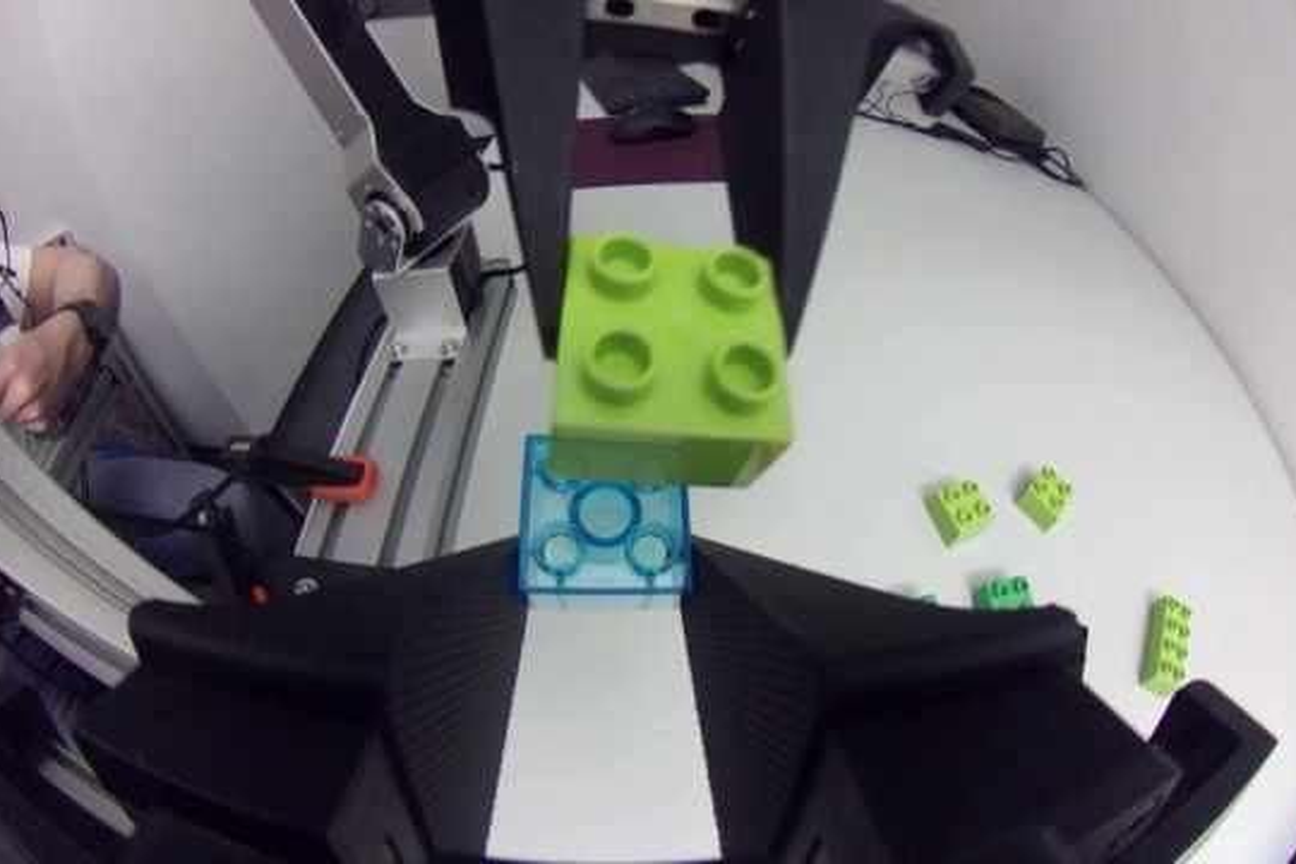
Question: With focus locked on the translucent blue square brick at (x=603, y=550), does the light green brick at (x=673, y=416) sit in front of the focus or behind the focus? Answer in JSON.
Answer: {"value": "in front of the focus"}

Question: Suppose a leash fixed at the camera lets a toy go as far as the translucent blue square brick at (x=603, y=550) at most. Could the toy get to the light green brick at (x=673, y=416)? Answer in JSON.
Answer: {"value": "yes"}

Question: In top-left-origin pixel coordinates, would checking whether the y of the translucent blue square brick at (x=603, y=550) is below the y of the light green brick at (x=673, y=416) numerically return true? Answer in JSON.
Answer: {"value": "no"}

